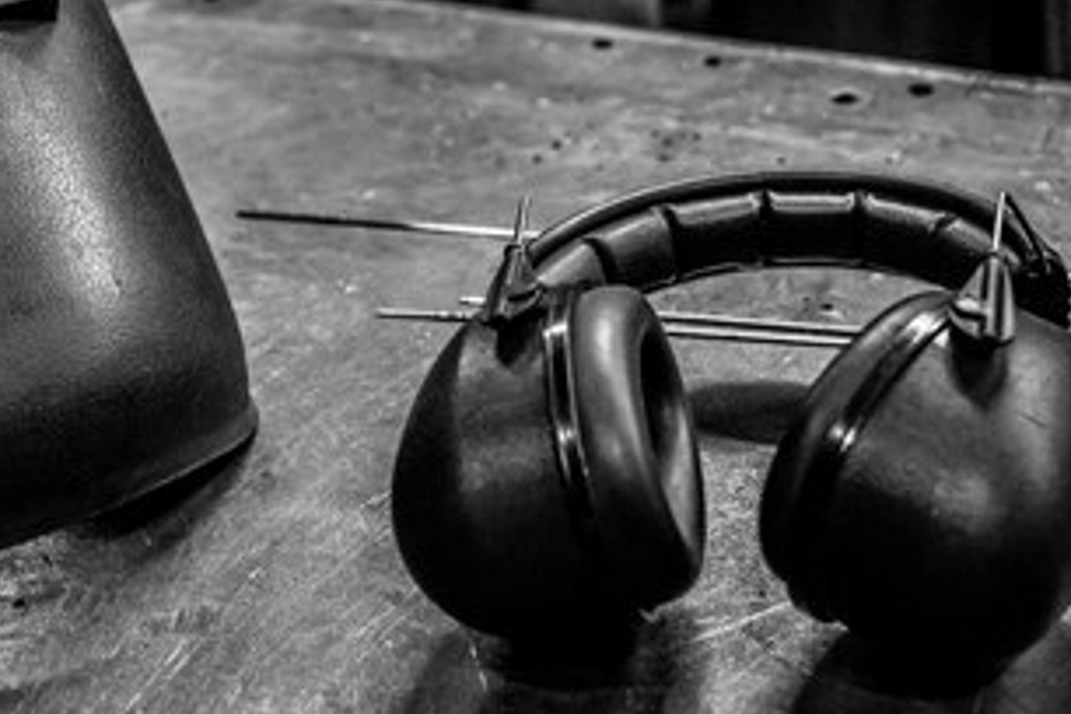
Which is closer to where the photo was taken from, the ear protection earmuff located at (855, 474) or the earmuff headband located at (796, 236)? the ear protection earmuff
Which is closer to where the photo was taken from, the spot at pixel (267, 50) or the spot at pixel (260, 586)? the spot at pixel (260, 586)
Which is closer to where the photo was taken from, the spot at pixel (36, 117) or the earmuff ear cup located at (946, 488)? the earmuff ear cup located at (946, 488)
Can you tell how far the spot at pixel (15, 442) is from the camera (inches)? 37.9 inches
